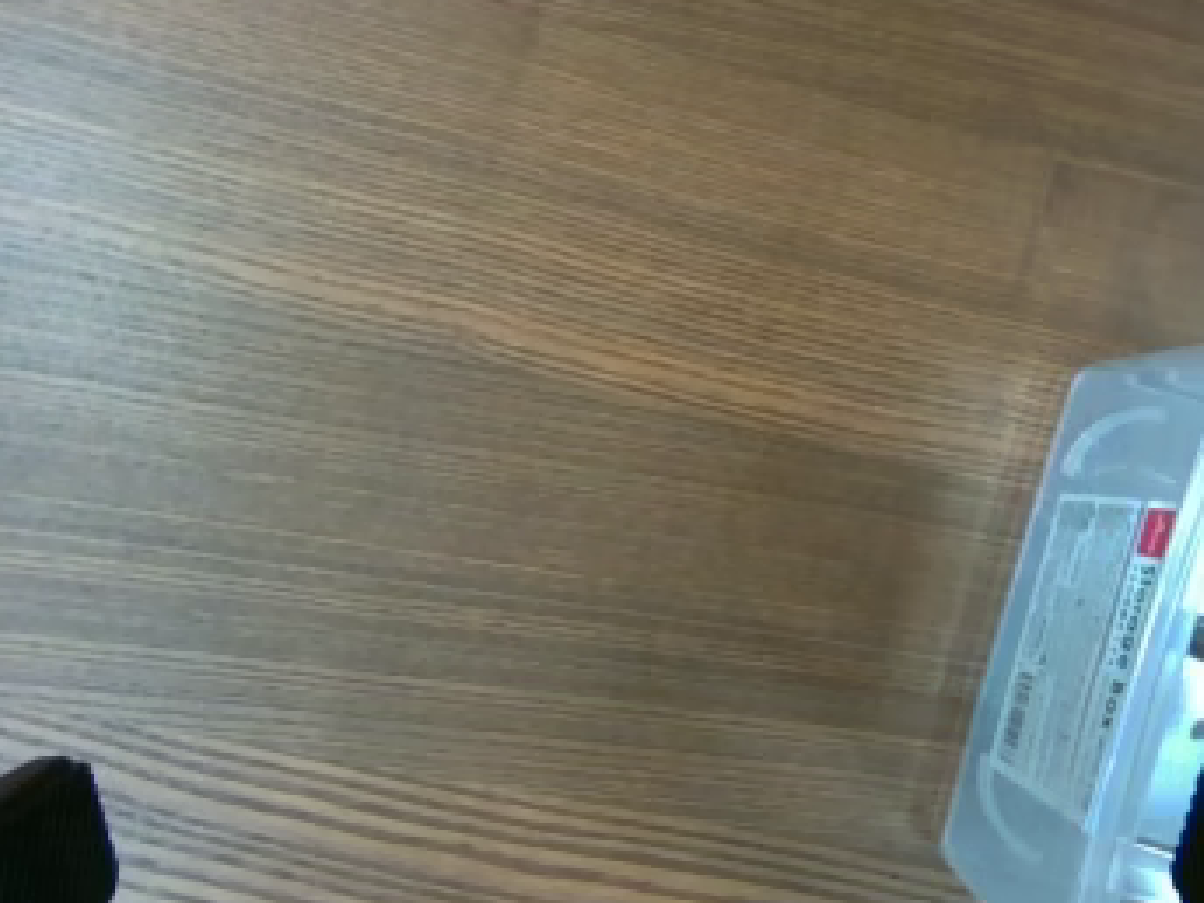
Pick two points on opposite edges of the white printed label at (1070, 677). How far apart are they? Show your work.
True size ≈ 7.8 cm
Edges: (1039, 796), (1118, 498)
Size in the image = √((1118 − 1039)² + (796 − 498)²) = 308 px
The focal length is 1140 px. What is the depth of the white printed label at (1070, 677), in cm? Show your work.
Distance from the camera = focal length × true size / size in the image = 1140 × 7.8 / 308 = 28.9 cm
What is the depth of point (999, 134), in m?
0.350
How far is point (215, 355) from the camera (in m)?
0.313
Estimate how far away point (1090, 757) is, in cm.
26.6
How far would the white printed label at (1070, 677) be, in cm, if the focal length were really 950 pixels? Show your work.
Distance from the camera = focal length × true size / size in the image = 950 × 7.8 / 308 = 24.1 cm
